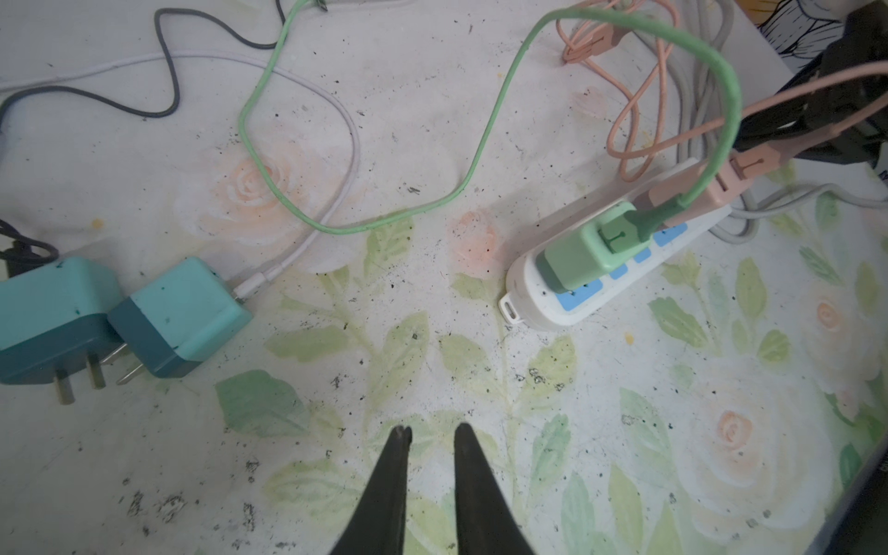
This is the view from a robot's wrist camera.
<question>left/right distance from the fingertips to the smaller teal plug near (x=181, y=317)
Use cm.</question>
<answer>Left: 12.1 cm</answer>
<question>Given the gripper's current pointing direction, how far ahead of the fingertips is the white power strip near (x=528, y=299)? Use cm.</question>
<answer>Approximately 10.2 cm</answer>
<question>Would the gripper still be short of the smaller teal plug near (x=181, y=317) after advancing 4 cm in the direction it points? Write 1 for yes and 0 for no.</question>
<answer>1</answer>
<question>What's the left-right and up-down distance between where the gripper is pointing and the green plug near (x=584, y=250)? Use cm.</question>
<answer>Right: 8.1 cm, up: 2.2 cm</answer>
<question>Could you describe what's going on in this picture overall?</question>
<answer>A pale surface with a floral and leaf pattern is scattered with cables and charging gear. A white power strip on the right has a green plug and a pink one on it, while two teal adapters lie on the left. Two dark gripper tips reach in from the bottom edge.</answer>
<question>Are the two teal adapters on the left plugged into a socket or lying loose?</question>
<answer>Lying loose, not plugged in</answer>
